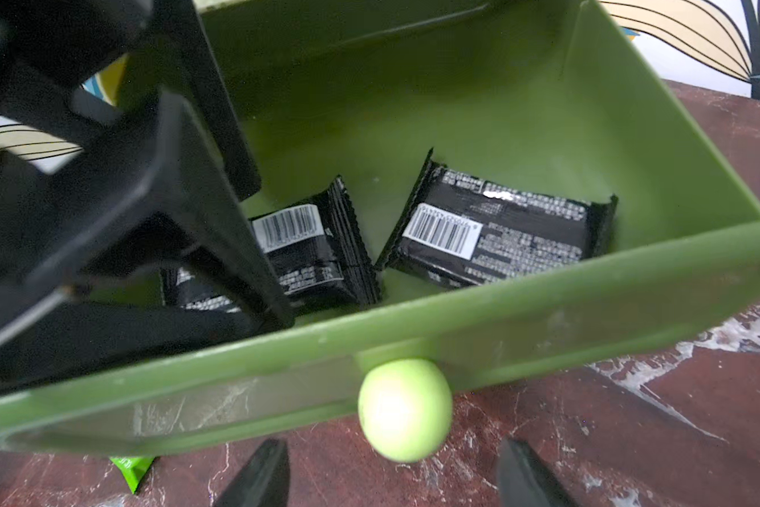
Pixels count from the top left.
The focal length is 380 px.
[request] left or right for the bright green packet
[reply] left
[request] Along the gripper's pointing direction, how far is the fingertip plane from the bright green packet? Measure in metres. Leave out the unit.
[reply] 0.097
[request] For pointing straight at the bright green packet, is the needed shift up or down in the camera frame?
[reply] down
